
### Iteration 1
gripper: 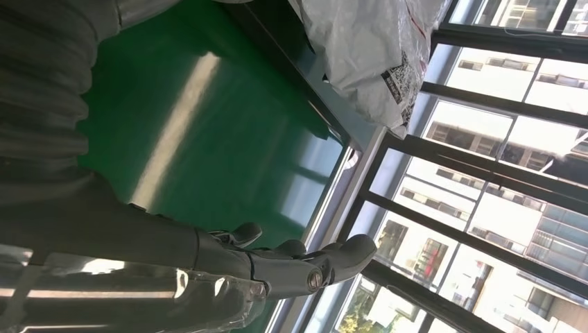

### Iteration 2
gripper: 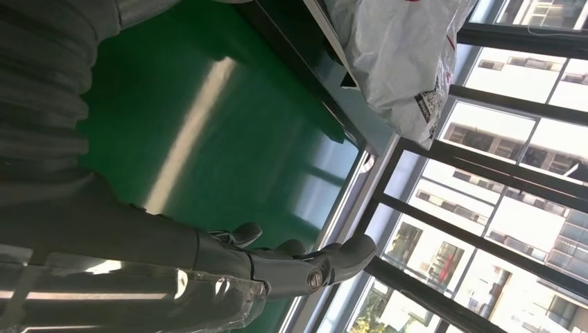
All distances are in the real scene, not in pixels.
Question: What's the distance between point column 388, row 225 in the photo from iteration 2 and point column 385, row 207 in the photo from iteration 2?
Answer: 135 mm

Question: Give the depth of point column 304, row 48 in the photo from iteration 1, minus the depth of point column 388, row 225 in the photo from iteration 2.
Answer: -1888 mm

